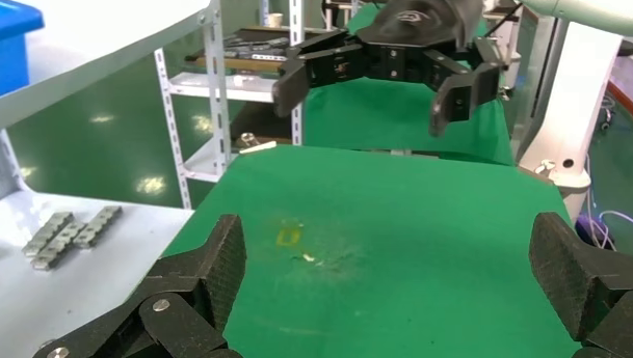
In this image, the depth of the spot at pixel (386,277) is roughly 0.556 m.
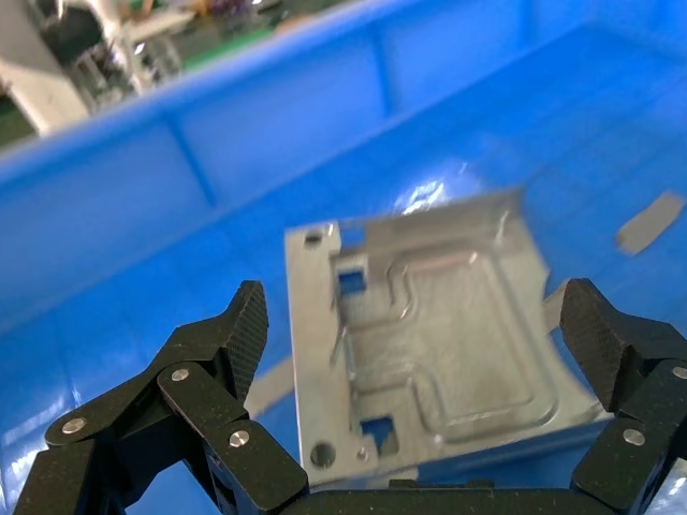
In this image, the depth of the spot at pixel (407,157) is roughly 0.341 m.
